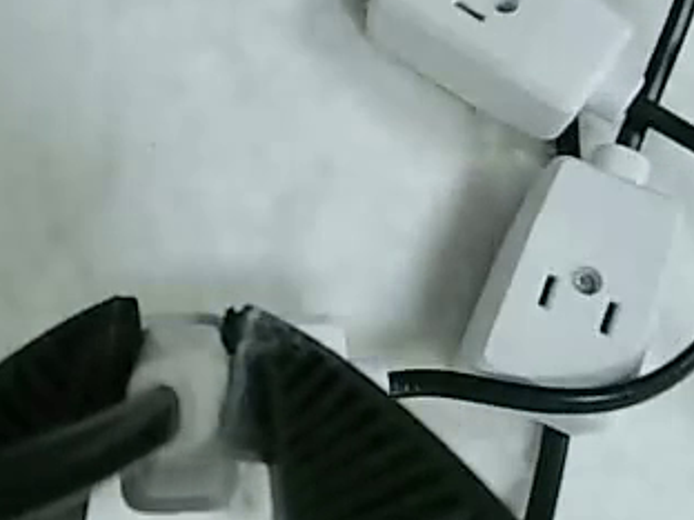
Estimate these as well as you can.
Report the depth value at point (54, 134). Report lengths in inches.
8.1
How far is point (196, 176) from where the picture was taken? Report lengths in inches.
8.3
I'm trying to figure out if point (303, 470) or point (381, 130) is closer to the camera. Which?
point (303, 470)
